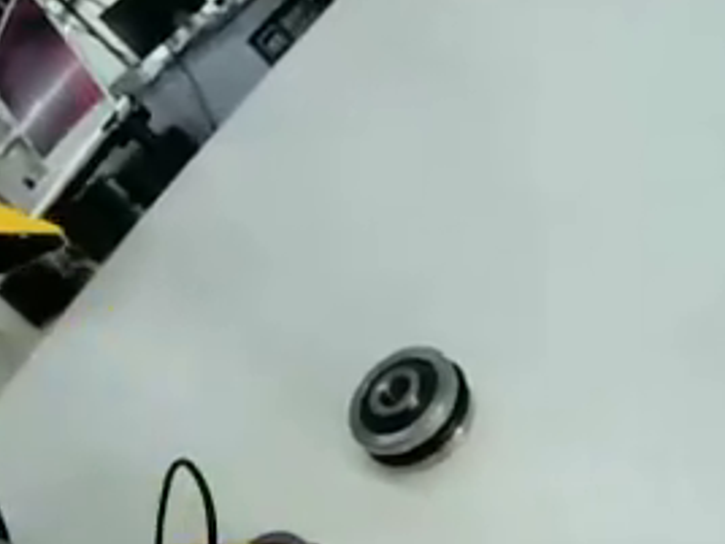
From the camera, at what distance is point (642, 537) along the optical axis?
0.420 ft

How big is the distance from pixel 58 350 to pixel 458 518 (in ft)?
1.609

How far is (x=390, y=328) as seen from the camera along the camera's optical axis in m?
0.251

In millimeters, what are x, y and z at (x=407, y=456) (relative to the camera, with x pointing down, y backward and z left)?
(60, -184, -17)

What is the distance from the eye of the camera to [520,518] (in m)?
0.154

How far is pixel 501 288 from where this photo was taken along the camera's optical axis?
0.227 meters

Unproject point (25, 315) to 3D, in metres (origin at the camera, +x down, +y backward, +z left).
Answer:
(0.326, -3.578, 2.387)

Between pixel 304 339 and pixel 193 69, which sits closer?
pixel 304 339

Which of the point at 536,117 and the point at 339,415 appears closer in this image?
the point at 339,415

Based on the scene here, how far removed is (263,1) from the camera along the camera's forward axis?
80.93 inches

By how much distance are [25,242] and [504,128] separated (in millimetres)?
248

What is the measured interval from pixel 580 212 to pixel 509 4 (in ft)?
0.900

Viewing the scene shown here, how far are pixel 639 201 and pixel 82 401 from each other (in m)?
0.393

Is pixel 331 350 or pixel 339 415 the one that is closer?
pixel 339 415

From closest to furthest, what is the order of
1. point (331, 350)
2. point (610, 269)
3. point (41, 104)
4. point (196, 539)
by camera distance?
1. point (610, 269)
2. point (196, 539)
3. point (331, 350)
4. point (41, 104)

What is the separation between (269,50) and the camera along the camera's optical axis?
210.7 cm

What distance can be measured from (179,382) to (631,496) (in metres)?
0.266

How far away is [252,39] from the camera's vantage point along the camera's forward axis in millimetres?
2059

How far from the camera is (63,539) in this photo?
271 millimetres

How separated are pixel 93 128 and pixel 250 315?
1.856 ft

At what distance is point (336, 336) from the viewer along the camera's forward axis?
271 mm

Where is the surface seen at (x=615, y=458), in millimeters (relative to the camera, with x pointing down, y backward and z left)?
(52, -150, -77)

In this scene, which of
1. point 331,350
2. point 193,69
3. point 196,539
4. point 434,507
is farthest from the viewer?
point 193,69
